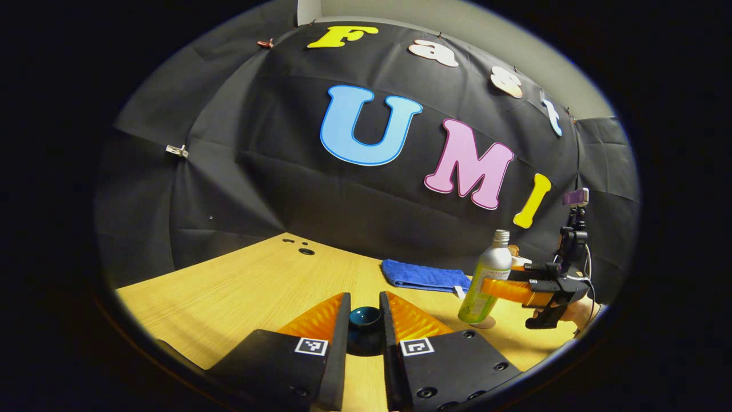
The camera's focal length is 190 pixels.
the spot at pixel x=490, y=321 range from camera = 30.8 cm
the spot at pixel x=490, y=321 distance from the spot at pixel x=442, y=276 = 30.0 cm
depth at the spot at pixel x=263, y=208 = 64.5 cm
the spot at pixel x=488, y=136 camera distance = 62.8 cm
